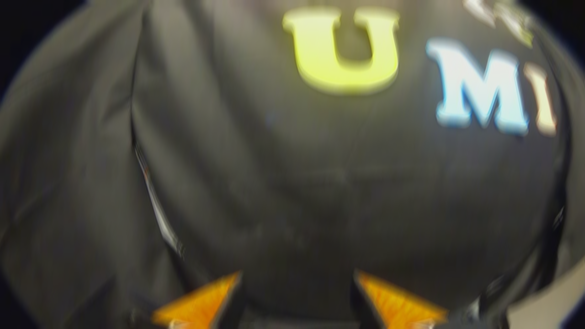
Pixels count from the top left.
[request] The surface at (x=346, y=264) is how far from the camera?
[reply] 62.8 cm
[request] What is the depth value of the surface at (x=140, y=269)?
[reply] 47.3 cm
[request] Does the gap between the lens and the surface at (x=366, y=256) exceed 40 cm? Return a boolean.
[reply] true
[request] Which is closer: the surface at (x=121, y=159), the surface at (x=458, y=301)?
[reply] the surface at (x=121, y=159)
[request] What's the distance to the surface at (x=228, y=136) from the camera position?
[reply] 58.0 cm
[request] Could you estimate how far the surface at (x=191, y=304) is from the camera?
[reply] 8.6 cm
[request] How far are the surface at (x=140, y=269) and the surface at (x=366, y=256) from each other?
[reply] 74.4 cm
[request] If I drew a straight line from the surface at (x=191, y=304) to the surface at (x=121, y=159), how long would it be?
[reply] 59.2 cm
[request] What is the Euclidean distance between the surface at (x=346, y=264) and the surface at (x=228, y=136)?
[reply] 58.5 cm
